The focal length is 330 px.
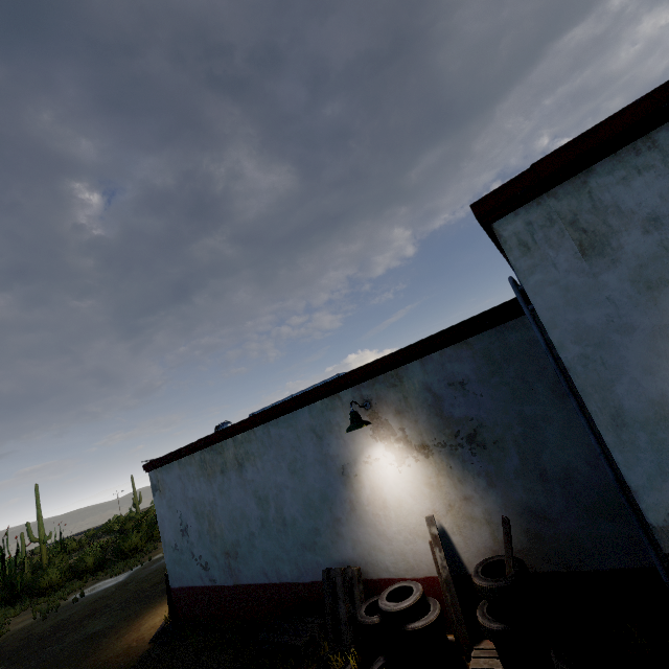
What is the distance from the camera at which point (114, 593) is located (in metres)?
16.1

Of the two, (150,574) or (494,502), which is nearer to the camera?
(494,502)

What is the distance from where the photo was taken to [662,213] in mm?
2623

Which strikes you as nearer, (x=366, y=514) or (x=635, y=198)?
(x=635, y=198)

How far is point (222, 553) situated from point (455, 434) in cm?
663

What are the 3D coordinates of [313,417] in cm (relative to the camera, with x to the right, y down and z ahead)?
(-42, 163, 657)

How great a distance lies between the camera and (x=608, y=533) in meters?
4.01

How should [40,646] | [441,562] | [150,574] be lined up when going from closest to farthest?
[441,562]
[40,646]
[150,574]

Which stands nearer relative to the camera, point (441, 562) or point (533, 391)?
point (533, 391)

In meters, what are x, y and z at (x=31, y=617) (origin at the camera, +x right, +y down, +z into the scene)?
(-16.71, 15.61, 18.47)

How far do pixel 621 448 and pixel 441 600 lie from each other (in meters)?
3.99

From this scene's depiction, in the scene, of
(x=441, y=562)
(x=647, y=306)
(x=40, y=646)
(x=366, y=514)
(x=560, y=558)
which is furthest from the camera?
(x=40, y=646)

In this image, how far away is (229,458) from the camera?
26.1 feet

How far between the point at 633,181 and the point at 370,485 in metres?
5.29

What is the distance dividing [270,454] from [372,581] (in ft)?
9.89

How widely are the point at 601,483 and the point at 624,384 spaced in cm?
211

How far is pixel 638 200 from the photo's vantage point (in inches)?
106

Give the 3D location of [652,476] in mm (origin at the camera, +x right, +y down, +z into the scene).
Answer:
(2505, 1115, 2633)

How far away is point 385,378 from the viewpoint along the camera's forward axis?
570 cm

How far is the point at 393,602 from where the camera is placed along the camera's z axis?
197 inches

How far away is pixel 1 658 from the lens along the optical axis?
12875 mm

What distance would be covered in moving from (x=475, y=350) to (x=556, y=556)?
9.19ft

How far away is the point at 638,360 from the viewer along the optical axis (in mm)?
2691
